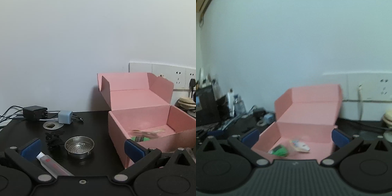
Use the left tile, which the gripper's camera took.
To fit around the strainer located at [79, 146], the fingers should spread 5.5 cm.
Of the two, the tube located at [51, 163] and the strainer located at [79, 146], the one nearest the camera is the tube.
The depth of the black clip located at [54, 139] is 23.7 cm.
